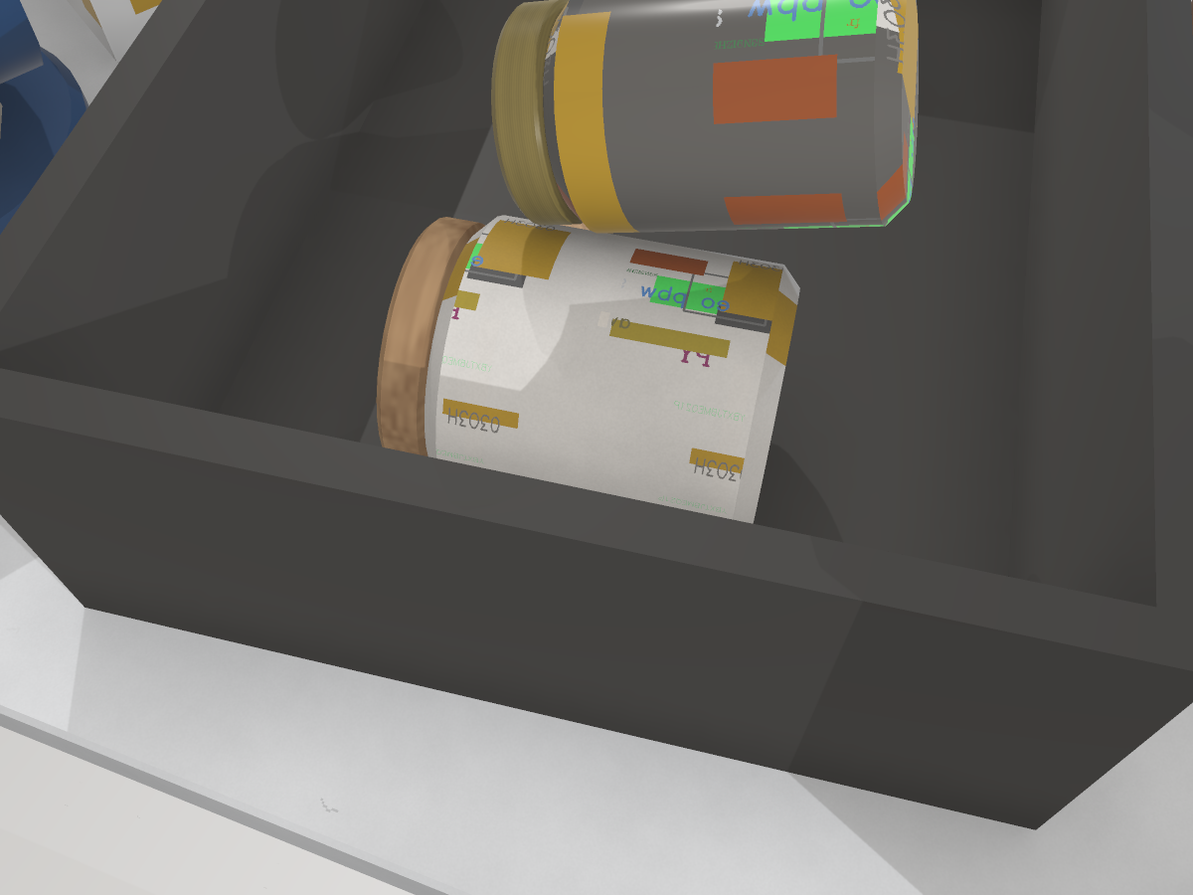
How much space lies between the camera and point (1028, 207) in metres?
0.46

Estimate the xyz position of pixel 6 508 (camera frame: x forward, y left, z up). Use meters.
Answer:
(0.316, 0.161, -0.017)

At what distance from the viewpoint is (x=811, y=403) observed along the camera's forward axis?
16.16 inches

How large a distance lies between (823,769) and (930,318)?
180mm

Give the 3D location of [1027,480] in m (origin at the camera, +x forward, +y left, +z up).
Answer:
(0.373, -0.139, -0.011)

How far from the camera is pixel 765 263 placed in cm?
34.2

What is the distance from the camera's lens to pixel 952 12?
52.4 centimetres

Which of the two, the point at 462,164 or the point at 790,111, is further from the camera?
the point at 462,164

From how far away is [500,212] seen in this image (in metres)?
0.46

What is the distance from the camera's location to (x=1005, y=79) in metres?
0.50

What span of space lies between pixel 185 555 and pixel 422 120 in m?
0.24

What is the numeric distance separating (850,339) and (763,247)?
5.4cm

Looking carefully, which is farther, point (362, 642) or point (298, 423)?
point (298, 423)

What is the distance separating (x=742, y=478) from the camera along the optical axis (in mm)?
317

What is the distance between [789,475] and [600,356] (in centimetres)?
10.6

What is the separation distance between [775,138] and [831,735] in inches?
6.16

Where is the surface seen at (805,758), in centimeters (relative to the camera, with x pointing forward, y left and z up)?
(33.0, -6.0, -8.8)

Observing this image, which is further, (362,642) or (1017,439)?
(1017,439)

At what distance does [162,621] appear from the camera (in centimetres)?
36.6

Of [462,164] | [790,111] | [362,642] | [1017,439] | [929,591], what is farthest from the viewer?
[462,164]

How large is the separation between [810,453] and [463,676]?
0.14 meters

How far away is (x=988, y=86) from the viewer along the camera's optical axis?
49.8 centimetres

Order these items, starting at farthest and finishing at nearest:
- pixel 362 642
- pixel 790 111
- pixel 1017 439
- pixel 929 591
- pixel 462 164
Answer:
1. pixel 462 164
2. pixel 1017 439
3. pixel 362 642
4. pixel 790 111
5. pixel 929 591
